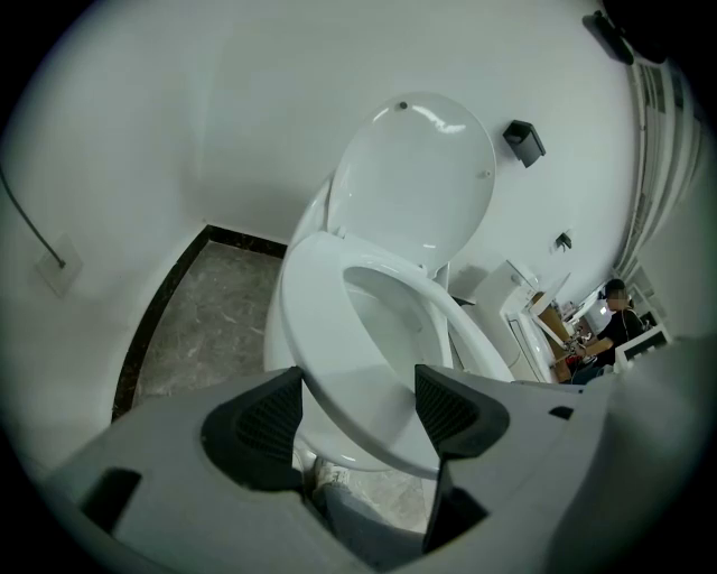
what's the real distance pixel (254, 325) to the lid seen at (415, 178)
about 0.674 m
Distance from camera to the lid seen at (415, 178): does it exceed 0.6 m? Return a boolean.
false
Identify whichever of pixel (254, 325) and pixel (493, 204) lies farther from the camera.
pixel (493, 204)
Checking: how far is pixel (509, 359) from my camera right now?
about 0.657 m
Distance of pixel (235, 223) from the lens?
about 0.644 m
